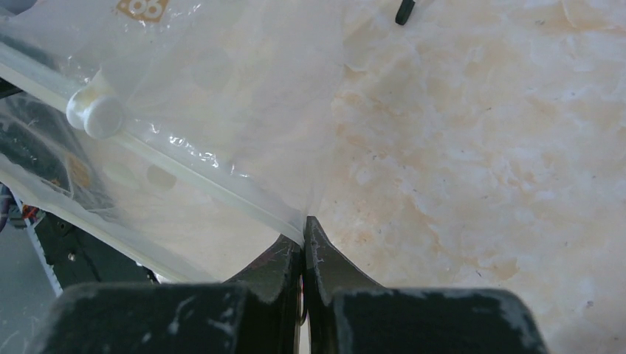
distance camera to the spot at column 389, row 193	28.4 cm
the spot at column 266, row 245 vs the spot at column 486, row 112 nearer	the spot at column 486, row 112
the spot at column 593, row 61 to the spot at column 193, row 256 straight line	40.1 cm
